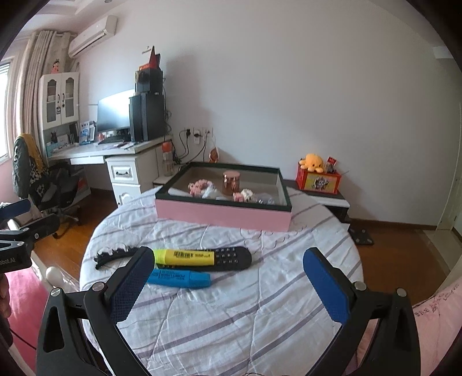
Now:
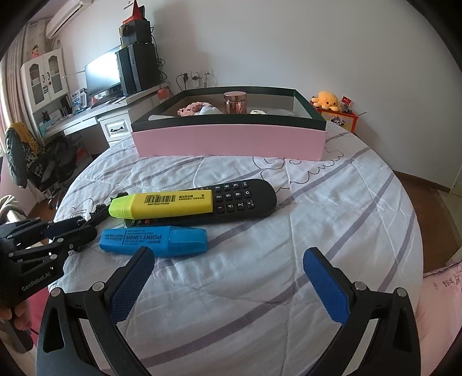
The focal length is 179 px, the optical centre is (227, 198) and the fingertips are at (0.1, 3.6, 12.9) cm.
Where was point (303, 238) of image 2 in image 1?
[265, 281]
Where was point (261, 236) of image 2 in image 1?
[241, 279]
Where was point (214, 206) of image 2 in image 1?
[215, 261]
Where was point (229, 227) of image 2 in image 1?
[223, 273]
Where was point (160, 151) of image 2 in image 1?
[174, 216]
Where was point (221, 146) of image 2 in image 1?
[218, 219]
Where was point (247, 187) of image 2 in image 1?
[235, 251]
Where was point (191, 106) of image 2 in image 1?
[198, 183]
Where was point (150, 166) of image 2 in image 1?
[169, 227]
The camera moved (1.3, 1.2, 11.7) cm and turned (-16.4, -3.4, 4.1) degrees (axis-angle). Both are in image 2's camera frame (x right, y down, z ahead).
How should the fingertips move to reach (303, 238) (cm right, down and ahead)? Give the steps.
Match in image 1: (265, 281)
Lens distortion: small
Corrected for the turn = (265, 281) rotated by (16.4, 3.4, -4.1) degrees = (276, 222)
Shift in x = 276 - 303 = -27 px
Pixels from centre = 276 - 227 = 49 px
Depth = (focal length * move right - pixels from centre * move ahead) / shift = (179 * 1.3 - 49 * 11.7) / (-27) = (232.7 - 573.3) / (-27) = -340.6 / (-27) = 12.6 cm
Right of the camera ≈ 5.8 cm
Down from the camera ≈ 3.1 cm
From the fingertips = (right, down, depth) - fingertips = (5.8, 3.1, 12.6) - (0.1, 3.6, 12.9) = (5.7, -0.5, -0.3) cm
If I closed now, would that point be between the fingertips? no
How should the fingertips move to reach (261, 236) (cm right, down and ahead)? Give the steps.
Match in image 1: (241, 279)
Lens distortion: too large to triangulate
Depth ≈ 14.1 cm
Right of the camera ≈ 2.8 cm
Down from the camera ≈ 3.1 cm
From the fingertips = (right, down, depth) - fingertips = (2.8, 3.1, 14.1) - (0.1, 3.6, 12.9) = (2.7, -0.5, 1.2) cm
If I closed now, would that point be between the fingertips? maybe
